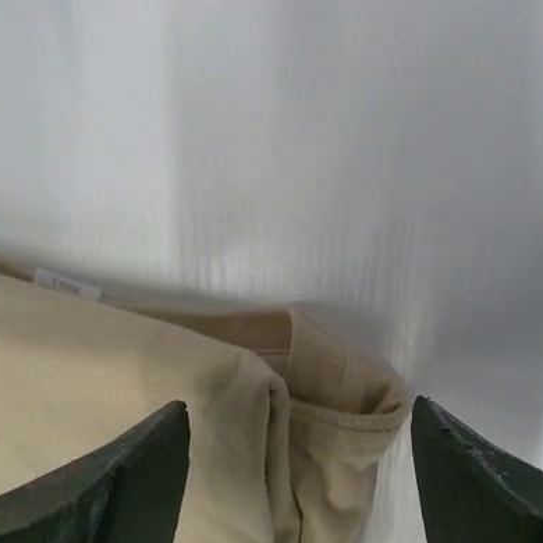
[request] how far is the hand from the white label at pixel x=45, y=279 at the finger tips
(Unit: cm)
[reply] 11.9 cm
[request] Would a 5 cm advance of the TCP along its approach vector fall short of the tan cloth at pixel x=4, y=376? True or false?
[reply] false
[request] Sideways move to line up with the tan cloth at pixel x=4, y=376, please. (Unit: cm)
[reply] left by 10.2 cm
